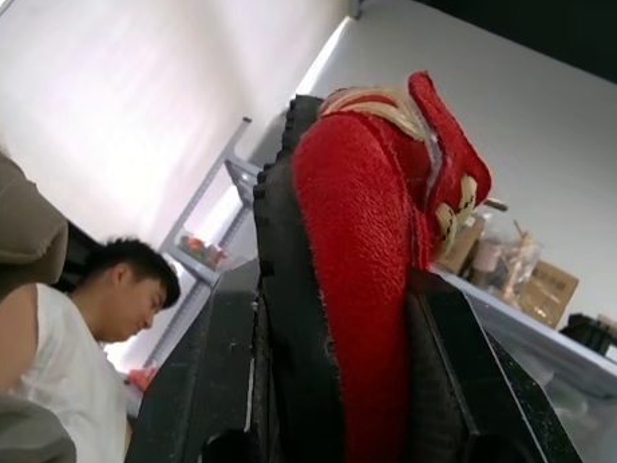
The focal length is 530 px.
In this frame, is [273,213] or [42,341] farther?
[42,341]

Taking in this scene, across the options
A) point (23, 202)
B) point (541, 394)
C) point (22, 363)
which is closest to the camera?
point (541, 394)

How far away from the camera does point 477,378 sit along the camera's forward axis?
0.067m

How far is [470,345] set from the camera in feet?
0.229

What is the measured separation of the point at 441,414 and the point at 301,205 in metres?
0.040

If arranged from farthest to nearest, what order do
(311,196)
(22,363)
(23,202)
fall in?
(22,363), (23,202), (311,196)

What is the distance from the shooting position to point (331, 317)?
77 mm

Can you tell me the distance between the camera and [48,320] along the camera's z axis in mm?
950

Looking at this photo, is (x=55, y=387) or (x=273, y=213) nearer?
(x=273, y=213)

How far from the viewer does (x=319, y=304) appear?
7.8cm

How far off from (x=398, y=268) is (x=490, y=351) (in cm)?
2.0

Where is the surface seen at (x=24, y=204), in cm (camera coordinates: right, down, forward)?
(-11.9, -1.2, 21.4)

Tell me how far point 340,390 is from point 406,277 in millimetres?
21

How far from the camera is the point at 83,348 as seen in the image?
3.339 ft

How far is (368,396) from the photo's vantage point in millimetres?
75

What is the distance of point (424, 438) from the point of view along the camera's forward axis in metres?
0.071

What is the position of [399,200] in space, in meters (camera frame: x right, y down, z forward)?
(0.016, -0.006, 0.095)

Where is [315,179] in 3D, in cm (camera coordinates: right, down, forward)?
(0.1, -0.9, 9.2)

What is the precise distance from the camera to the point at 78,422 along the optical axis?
3.131ft

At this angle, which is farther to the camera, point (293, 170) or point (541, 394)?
point (293, 170)

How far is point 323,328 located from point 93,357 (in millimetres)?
1088

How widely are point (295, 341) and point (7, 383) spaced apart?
0.998 meters

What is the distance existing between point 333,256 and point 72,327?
3.446 ft
